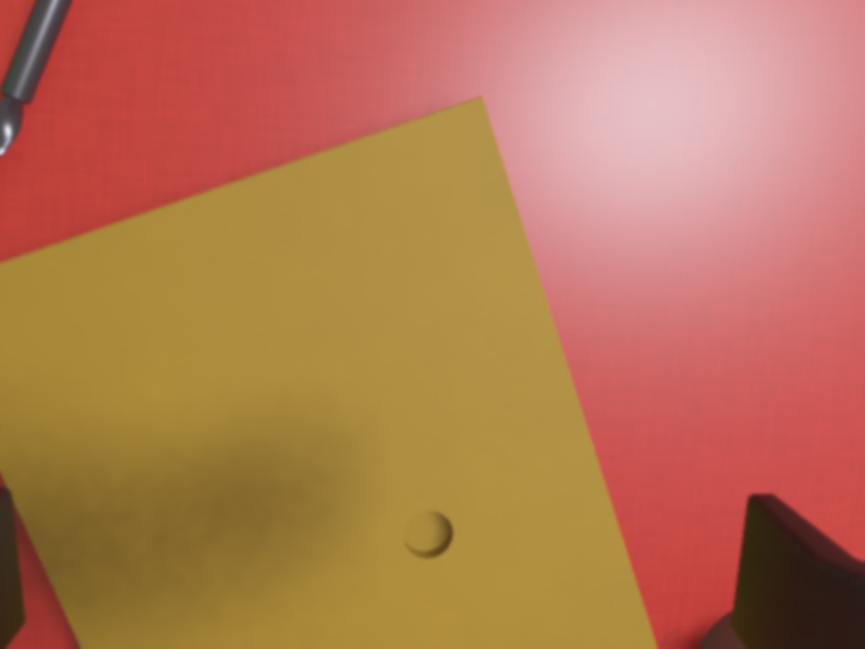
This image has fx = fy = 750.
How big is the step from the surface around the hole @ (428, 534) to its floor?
0.5 centimeters
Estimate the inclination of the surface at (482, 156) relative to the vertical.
90 deg
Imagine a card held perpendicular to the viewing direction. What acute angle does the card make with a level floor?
14 deg
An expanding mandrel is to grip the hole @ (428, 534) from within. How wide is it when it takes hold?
1.4 centimeters
